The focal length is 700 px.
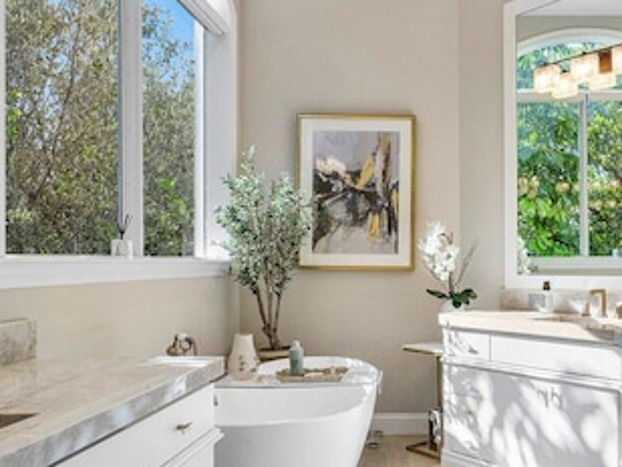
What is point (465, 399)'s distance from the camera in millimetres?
3601

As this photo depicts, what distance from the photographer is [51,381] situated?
180 cm

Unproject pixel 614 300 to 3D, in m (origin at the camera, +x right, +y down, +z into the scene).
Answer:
(1.60, 0.35, 3.45)

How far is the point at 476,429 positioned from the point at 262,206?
174 centimetres

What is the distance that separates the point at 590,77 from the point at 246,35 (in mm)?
2275

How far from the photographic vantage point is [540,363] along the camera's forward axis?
124 inches

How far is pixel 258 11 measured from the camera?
187 inches

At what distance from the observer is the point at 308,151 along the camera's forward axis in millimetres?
4627

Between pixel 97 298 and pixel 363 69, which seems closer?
pixel 97 298

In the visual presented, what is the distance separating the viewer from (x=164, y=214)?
378 cm

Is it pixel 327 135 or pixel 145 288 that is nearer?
pixel 145 288

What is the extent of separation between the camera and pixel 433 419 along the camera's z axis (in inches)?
159

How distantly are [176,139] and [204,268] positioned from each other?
722 mm

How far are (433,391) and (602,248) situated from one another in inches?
58.3

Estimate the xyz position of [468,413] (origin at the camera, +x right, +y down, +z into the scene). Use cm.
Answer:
(84, 97, 359)

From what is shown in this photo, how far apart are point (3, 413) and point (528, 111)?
337 centimetres

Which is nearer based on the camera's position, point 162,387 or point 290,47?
point 162,387

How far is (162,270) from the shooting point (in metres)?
3.42

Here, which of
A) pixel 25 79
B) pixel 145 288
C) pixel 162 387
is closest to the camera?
pixel 162 387

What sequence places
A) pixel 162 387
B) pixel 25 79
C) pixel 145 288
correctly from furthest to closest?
pixel 145 288 > pixel 25 79 > pixel 162 387

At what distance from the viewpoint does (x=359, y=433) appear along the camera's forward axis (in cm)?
294

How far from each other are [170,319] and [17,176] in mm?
1122

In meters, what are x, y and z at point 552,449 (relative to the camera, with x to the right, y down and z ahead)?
(1.13, 1.02, 3.08)
